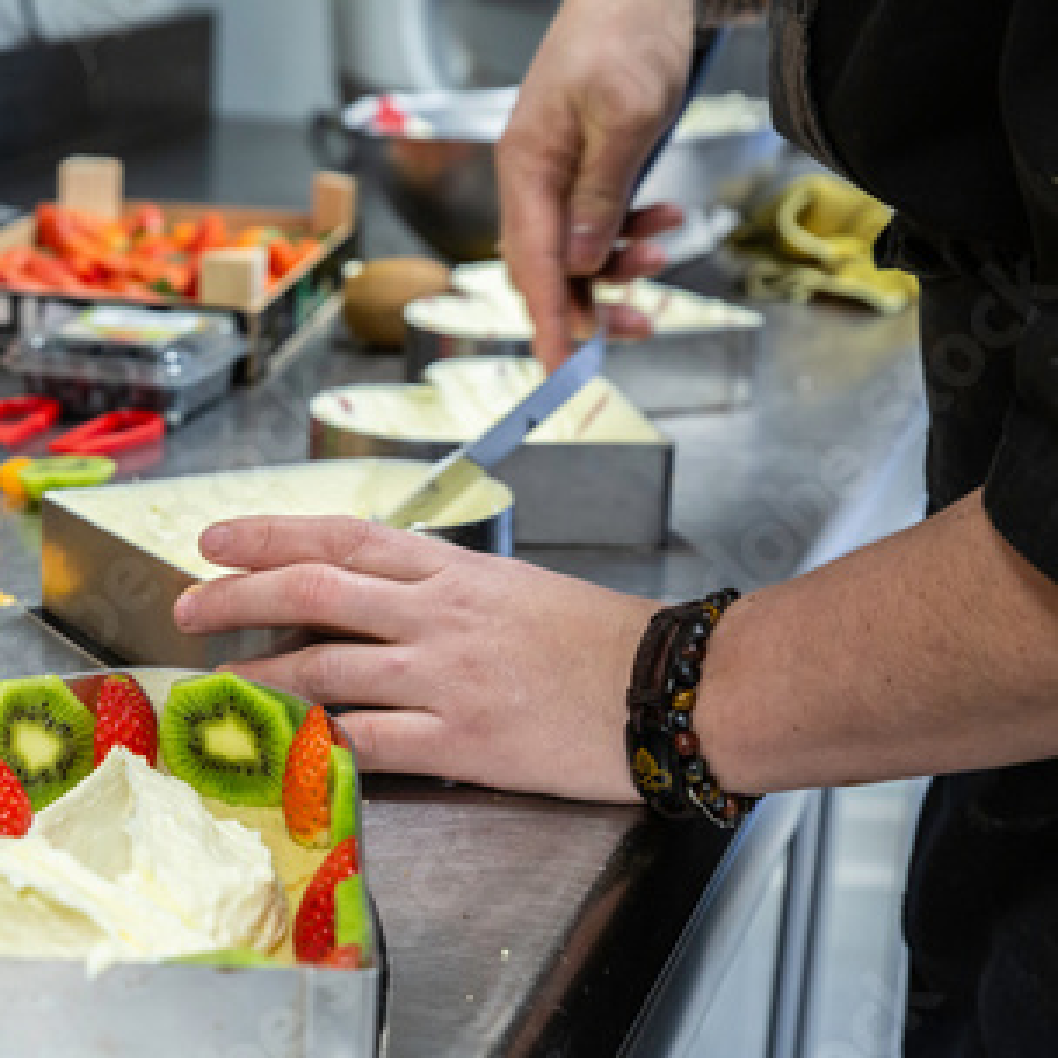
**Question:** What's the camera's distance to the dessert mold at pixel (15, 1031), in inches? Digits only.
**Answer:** 31.7

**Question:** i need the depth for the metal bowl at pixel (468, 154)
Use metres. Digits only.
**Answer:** 1.624

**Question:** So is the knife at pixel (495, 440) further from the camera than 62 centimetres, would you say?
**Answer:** yes

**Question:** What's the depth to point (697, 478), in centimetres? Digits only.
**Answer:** 135.2

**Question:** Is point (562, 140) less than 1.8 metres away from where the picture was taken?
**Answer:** yes

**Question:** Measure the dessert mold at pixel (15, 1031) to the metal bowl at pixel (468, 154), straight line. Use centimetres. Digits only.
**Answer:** 90.8

